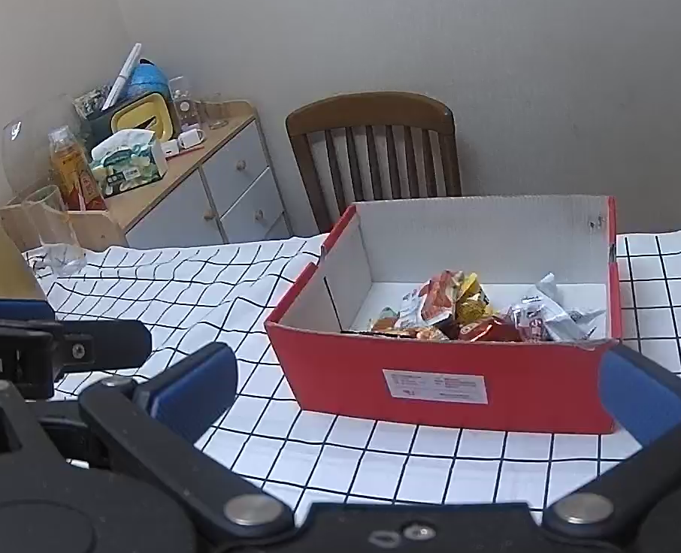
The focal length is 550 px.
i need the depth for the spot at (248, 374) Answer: approx. 57 cm
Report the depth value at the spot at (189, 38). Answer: approx. 131 cm
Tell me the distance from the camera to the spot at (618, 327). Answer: approx. 35 cm
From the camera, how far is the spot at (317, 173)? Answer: approx. 141 cm
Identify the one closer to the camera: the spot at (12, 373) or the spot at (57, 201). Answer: the spot at (12, 373)
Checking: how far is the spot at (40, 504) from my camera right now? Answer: approx. 6 cm
